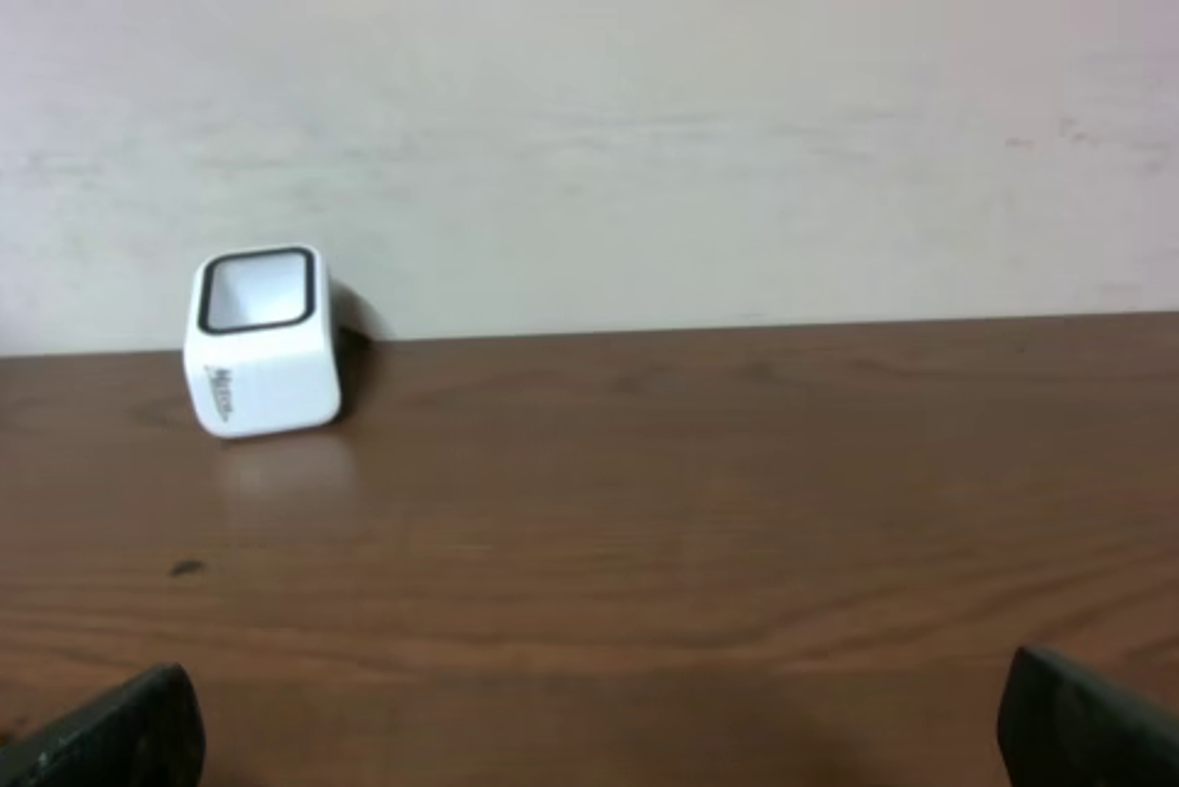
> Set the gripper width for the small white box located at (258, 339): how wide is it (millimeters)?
86 mm
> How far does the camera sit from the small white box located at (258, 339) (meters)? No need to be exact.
0.47 m
